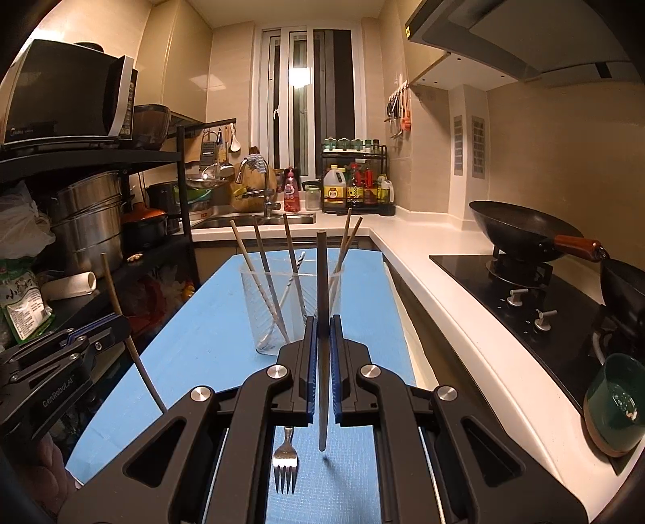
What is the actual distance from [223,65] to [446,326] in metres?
1.921

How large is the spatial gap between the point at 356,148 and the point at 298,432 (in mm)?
1430

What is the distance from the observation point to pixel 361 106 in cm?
140.7

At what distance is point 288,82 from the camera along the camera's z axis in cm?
137.2

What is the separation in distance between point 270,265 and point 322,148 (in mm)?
925

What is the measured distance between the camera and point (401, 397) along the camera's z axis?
65 mm

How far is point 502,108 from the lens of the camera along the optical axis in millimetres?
699

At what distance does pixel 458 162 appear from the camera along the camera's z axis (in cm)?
97.0

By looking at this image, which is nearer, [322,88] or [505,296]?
[505,296]

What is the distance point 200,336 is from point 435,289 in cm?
49.0

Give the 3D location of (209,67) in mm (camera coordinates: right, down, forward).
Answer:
(-789, -1373, 1187)

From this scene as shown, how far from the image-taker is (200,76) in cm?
110.9

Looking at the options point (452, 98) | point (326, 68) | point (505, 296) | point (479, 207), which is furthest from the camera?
point (326, 68)

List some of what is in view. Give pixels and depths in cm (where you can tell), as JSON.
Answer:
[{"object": "worktop", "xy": [444, 282], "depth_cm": 51.7}, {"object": "fork", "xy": [285, 464], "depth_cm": 20.0}, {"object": "mat", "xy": [210, 323], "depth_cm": 47.6}, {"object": "green bowl", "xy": [617, 403]}, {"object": "cup", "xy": [290, 306], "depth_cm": 36.1}, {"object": "wok", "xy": [520, 234], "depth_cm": 39.3}]

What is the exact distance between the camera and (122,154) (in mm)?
496

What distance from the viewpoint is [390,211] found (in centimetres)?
132.8

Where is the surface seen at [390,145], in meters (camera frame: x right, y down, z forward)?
(0.405, -0.705, 1.318)

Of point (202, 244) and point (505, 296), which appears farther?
point (202, 244)
